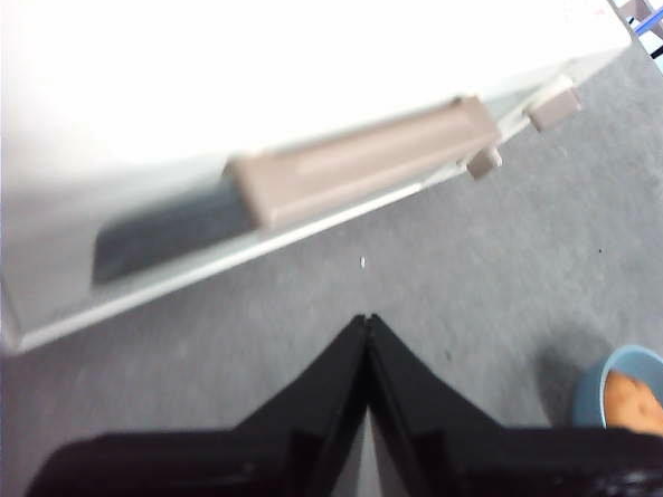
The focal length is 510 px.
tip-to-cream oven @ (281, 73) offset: Left 32mm, up 60mm, forward 87mm
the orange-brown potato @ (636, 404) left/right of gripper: Right
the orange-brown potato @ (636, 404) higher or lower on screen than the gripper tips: Lower
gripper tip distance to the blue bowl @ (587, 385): 358mm
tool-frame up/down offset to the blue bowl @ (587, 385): Down 195mm
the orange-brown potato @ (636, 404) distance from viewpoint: 408mm
